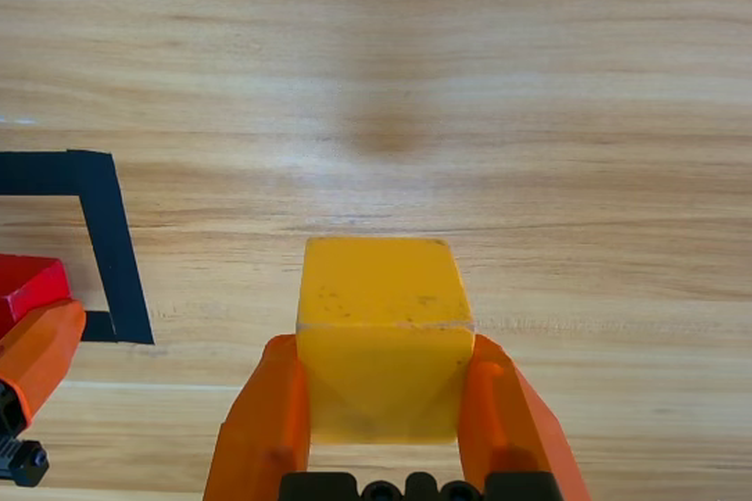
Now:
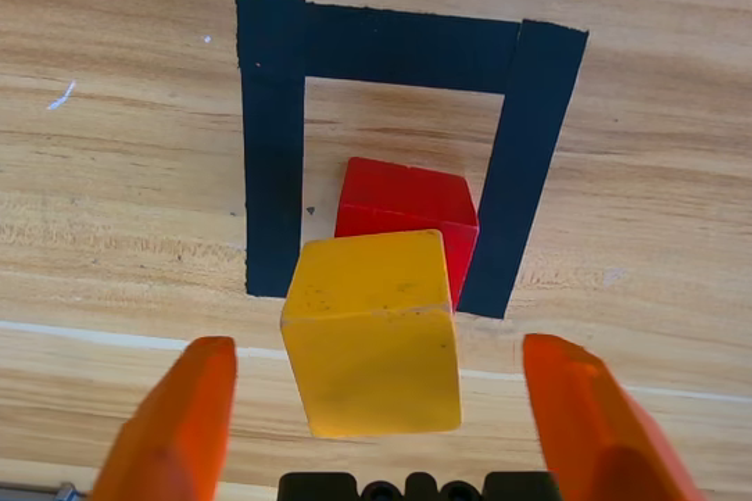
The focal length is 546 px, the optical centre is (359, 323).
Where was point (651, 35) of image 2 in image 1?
[150, 151]
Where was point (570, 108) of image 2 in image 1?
[124, 200]
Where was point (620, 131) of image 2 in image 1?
[164, 211]
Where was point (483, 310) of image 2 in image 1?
[138, 338]
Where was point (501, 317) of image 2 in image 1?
[152, 343]
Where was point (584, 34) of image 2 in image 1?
[108, 154]
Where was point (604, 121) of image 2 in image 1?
[150, 206]
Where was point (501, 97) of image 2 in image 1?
[77, 197]
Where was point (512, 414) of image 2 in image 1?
[199, 415]
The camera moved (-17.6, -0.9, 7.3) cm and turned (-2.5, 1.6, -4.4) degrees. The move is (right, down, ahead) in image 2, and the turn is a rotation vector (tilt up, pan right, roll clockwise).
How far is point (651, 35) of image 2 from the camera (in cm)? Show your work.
In image 1: (150, 151)
Lens distortion: small
With the camera's turn undone = (150, 151) rotated by (2.5, -1.6, 4.4) degrees = (144, 106)
Parallax in x = 144 - 651 = -507 px
Pixels from centre = 144 - 359 = -215 px
Depth = (focal length * move right - pixels from centre * move ahead) / parallax = (546 * (-17.6) - (-215) * 7.3) / (-507) = (-9609.6 - (-1569.5)) / (-507) = -8040.1 / (-507) = 15.9 cm
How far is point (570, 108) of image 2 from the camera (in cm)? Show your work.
In image 1: (124, 200)
Lens distortion: small
With the camera's turn undone = (124, 200) rotated by (2.5, -1.6, 4.4) degrees = (114, 154)
Parallax in x = 114 - 570 = -456 px
Pixels from centre = 114 - 359 = -245 px
Depth = (focal length * move right - pixels from centre * move ahead) / parallax = (546 * (-17.6) - (-245) * 7.3) / (-456) = (-9609.6 - (-1788.5)) / (-456) = -7821.1 / (-456) = 17.2 cm
